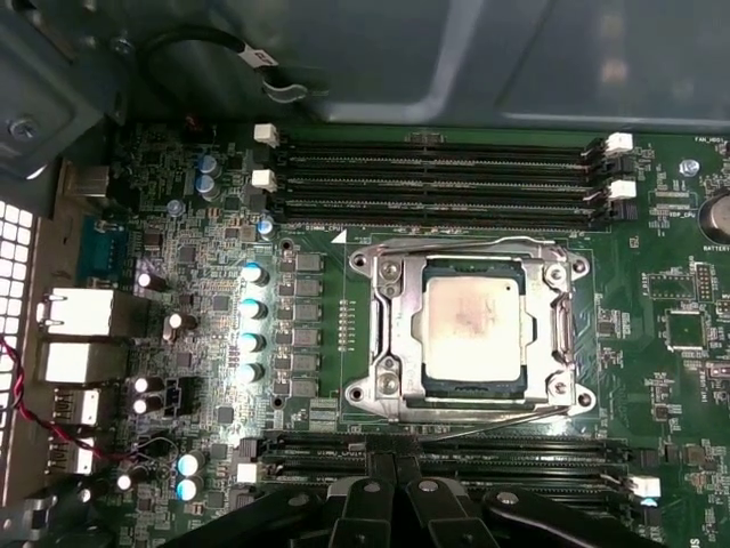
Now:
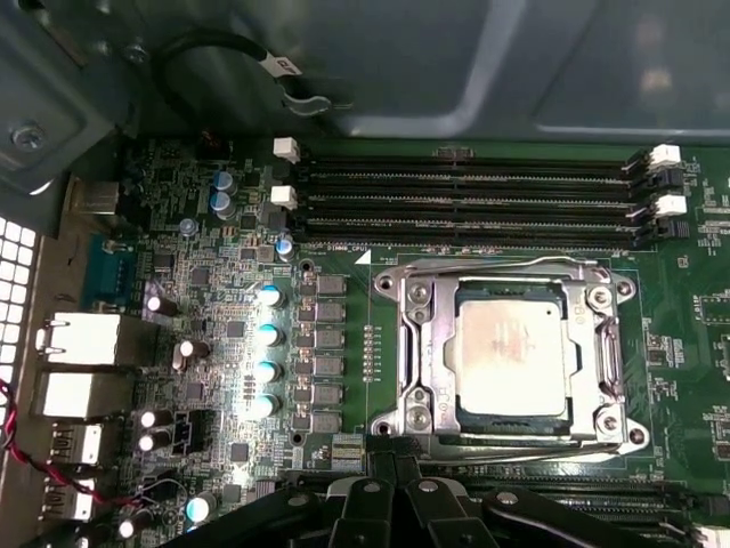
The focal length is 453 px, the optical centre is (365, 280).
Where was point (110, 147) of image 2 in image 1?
[99, 132]
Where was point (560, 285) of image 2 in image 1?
[520, 263]
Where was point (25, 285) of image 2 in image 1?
[25, 263]
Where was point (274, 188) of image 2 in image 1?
[255, 172]
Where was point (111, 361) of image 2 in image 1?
[106, 332]
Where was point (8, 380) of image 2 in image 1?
[14, 348]
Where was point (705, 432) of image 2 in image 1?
[645, 395]
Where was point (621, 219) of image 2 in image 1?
[578, 202]
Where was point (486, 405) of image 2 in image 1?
[449, 372]
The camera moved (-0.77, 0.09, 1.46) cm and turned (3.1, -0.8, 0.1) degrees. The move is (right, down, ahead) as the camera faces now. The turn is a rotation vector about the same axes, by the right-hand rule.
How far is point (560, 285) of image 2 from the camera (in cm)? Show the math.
Match in image 1: (520, 263)
Lens distortion: small
With the camera's turn undone = (520, 263) rotated by (-3.1, 0.8, -0.1) degrees = (527, 287)
Parallax in x = 527 - 560 = -33 px
Pixels from centre = 527 - 365 = 162 px
Depth = (focal length × move right - pixels from centre × move ahead) / parallax = (453 × (-0.77) - 162 × 1.46) / (-33) = (-348.81 - 236.52) / (-33) = -585.33 / (-33) = 17.7 cm
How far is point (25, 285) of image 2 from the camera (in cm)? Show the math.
Match in image 1: (25, 263)
Lens distortion: small
With the camera's turn undone = (25, 263) rotated by (-3.1, 0.8, -0.1) degrees = (35, 288)
Parallax in x = 35 - 25 = 10 px
Pixels from centre = 35 - 365 = -330 px
Depth = (focal length × move right - pixels from centre × move ahead) / parallax = (453 × (-0.77) - (-330) × 1.46) / 10 = (-348.81 - (-481.8)) / 10 = 132.99 / 10 = 13.3 cm
